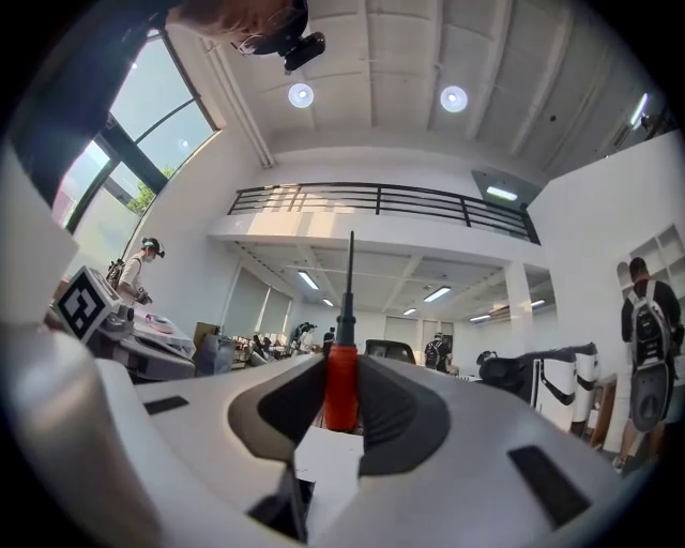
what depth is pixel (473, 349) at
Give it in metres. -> 5.47 m
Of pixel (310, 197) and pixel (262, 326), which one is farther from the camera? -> Pixel (262, 326)
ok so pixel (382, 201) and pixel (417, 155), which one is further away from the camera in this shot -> Pixel (417, 155)
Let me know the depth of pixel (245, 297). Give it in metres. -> 4.02 m
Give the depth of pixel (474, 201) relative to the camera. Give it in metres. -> 2.36 m
